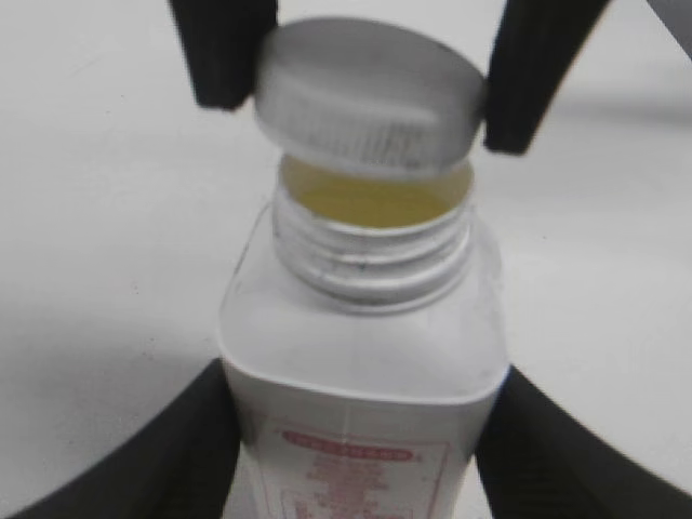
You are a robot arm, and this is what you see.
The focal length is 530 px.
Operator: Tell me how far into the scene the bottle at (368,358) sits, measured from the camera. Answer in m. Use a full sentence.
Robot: The estimated depth of the bottle at (368,358) from the camera is 0.097m.
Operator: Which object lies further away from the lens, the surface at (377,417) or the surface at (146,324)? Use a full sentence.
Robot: Of the pair the surface at (377,417) and the surface at (146,324), the one farther out is the surface at (146,324).
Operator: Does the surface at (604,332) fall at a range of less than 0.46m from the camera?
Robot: Yep
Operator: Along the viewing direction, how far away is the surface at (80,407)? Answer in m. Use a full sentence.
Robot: In camera coordinates, the surface at (80,407) has a depth of 0.195m.
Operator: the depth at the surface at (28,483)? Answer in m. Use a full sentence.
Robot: In this image, the depth of the surface at (28,483) is roughly 0.176m.
